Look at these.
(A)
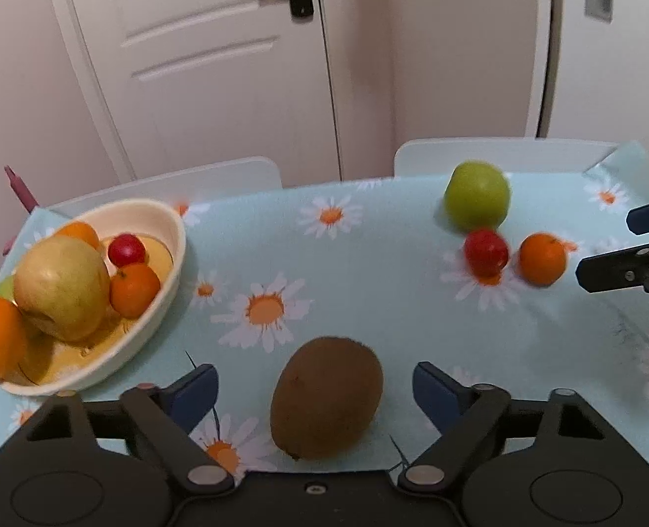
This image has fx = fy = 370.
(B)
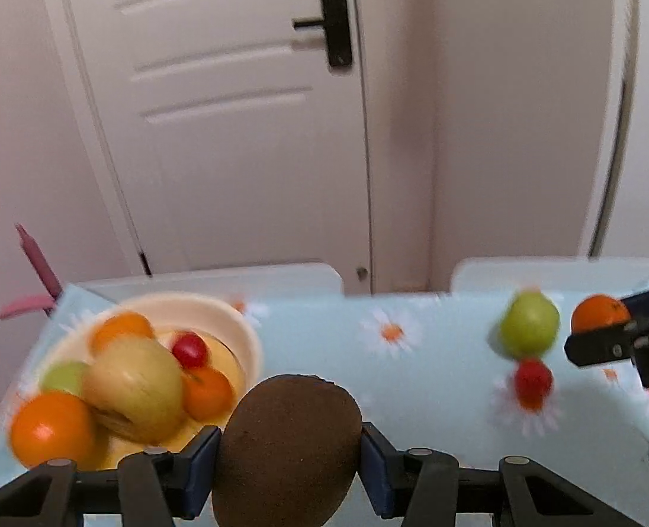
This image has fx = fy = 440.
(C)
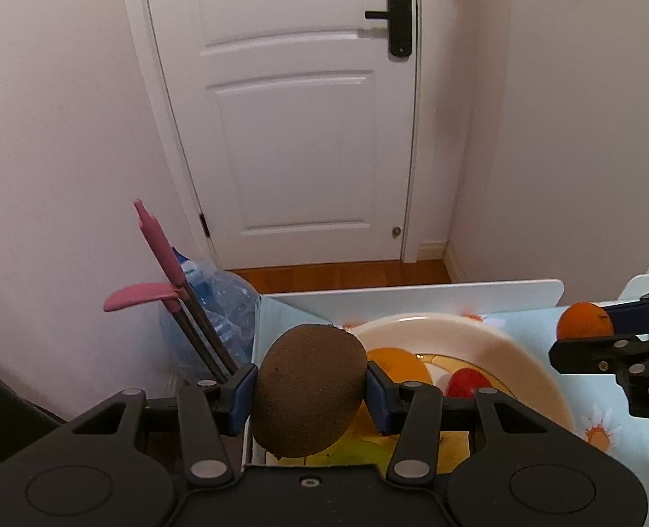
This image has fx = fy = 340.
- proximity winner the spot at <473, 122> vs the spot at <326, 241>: The spot at <473, 122>.
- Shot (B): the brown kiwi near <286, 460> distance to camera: 5 inches.
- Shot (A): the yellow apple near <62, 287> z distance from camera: 7 inches.
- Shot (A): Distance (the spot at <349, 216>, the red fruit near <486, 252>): 5 inches.
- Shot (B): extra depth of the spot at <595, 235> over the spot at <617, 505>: 10 inches.
